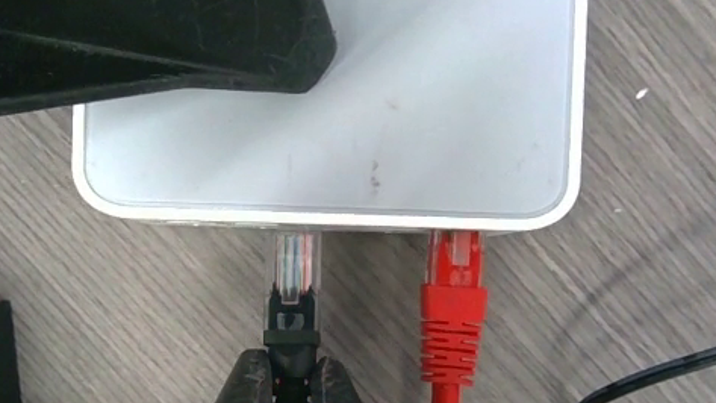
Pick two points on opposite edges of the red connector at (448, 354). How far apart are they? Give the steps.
True size ≈ 1.2 cm
Endpoints: (423, 354), (477, 354)
Apparent size = 477 − 423 = 54 px
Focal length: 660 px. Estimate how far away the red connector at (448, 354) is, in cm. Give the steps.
Depth = focal length × true size ÷ apparent size = 660 × 1.2 ÷ 54 = 14.7 cm
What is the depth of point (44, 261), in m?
0.161
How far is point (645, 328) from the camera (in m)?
0.161
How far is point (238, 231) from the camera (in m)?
0.160
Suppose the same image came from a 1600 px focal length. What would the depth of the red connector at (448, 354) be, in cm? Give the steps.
Depth = focal length × true size ÷ apparent size = 1600 × 1.2 ÷ 54 = 35.6 cm
